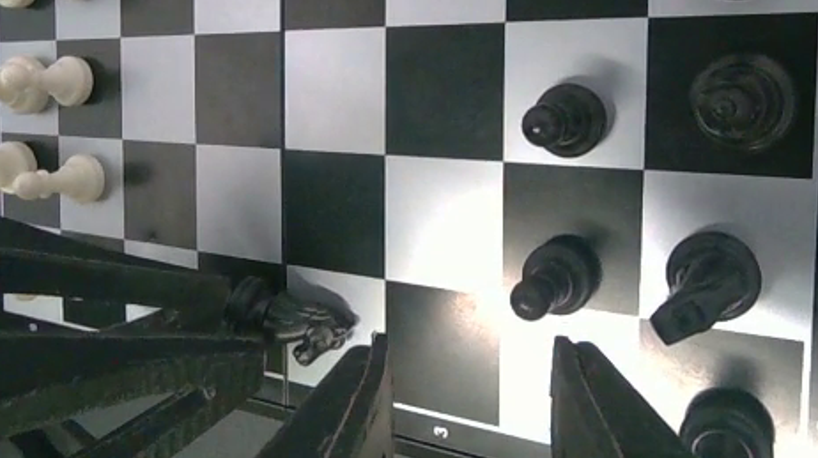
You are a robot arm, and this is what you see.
Right or left: which way to slide the gripper toward the small black-and-pale checked board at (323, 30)?

Easy: left.

Self-check: in my camera frame, up or down to aim at the small black-and-pale checked board?

Up, in the image.

How far must I push the gripper forward so the fingertips line up with the small black-and-pale checked board? (in cm) Round it.

It's 10cm.

